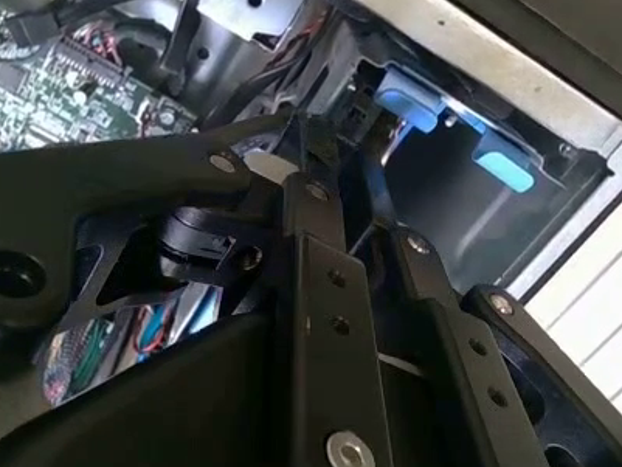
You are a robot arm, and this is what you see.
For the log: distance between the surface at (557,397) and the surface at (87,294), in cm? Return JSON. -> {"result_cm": 7.7}
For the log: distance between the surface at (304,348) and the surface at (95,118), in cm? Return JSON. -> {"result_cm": 25.0}
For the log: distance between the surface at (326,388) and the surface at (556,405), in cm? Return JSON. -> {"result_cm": 5.0}
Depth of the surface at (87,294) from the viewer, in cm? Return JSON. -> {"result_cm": 9.2}
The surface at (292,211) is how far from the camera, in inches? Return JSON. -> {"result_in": 4.3}
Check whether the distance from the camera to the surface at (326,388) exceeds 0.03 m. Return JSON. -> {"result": true}
